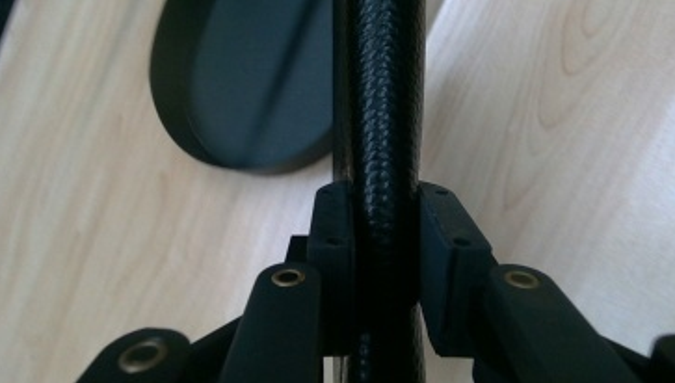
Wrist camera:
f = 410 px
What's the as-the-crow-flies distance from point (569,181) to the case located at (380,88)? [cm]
15.5

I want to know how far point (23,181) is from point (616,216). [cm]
43.4

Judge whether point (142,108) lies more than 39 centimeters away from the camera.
Nope

